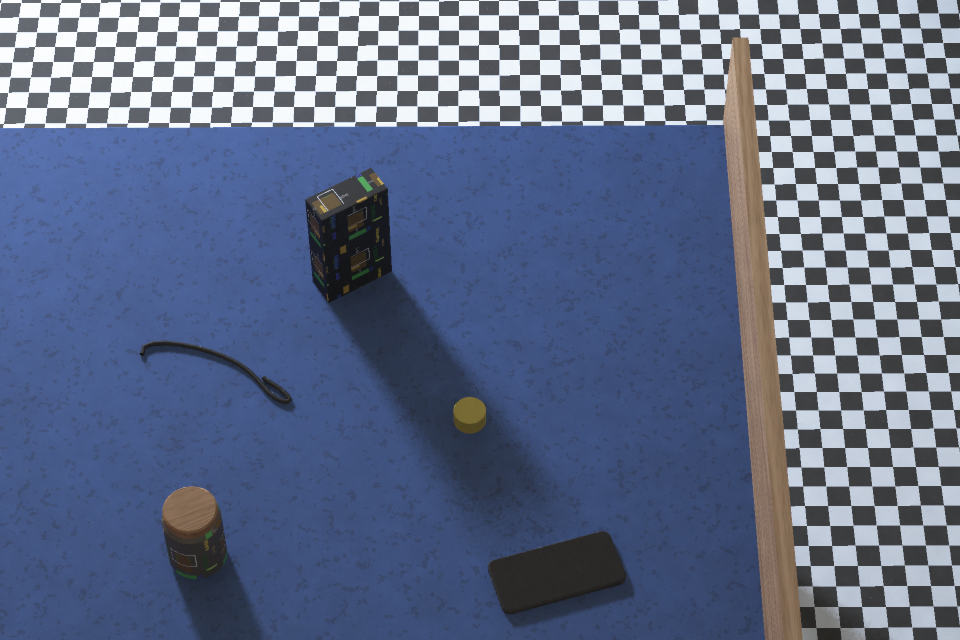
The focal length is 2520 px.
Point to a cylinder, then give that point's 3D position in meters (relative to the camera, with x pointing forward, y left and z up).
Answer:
(469,415), at (2.965, 0.012, -0.112)

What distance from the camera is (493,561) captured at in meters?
2.863

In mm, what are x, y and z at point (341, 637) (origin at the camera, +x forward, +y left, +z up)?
(2814, 155, -354)

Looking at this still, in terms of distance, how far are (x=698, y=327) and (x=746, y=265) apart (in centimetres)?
11.8

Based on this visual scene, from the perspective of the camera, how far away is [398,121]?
175.62 inches

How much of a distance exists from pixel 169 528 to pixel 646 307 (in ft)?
2.197

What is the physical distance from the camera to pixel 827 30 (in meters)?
4.587

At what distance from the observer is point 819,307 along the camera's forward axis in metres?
4.214

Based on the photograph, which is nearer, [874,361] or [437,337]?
[437,337]

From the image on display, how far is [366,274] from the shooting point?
3.093 metres

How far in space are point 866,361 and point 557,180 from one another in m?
1.112

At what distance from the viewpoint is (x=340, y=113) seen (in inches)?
176.08

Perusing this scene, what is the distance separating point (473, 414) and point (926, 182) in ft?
5.407

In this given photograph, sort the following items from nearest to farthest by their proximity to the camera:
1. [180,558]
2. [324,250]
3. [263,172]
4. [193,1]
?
[180,558] < [324,250] < [263,172] < [193,1]

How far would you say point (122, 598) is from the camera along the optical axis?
2.845 meters

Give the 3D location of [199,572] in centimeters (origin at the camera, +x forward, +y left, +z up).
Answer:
(284.2, 31.6, -28.4)

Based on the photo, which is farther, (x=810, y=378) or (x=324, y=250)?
(x=810, y=378)

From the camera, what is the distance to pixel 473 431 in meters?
2.973
